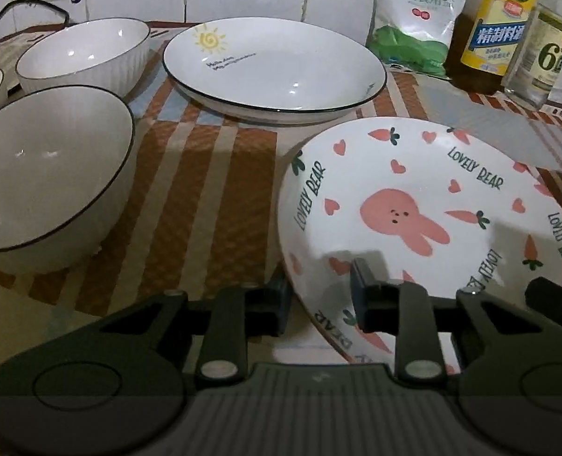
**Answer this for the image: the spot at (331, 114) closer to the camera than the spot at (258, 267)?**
no

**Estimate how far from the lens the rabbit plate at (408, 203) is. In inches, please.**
8.3 inches

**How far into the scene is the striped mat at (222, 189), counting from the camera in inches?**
8.4 inches

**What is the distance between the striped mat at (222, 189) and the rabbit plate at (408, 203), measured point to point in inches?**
4.6 inches

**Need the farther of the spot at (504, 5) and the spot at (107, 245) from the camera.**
the spot at (504, 5)

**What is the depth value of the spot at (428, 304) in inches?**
3.5 inches

